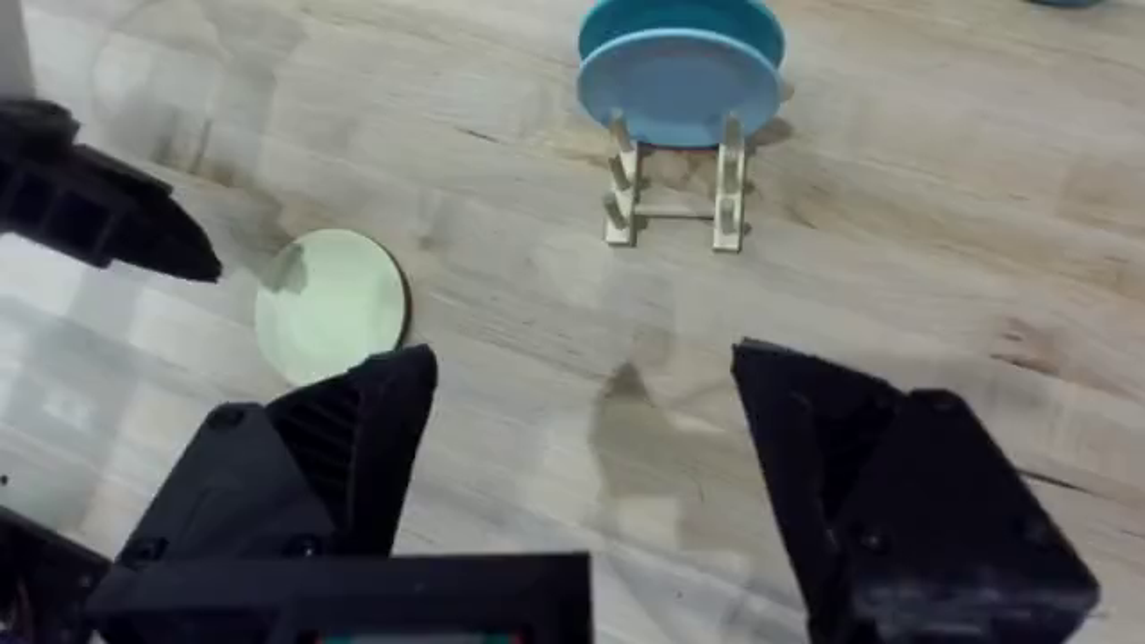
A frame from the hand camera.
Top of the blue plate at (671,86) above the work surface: 4.5 in
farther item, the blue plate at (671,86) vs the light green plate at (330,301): The light green plate
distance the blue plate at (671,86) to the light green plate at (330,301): 10.9 in
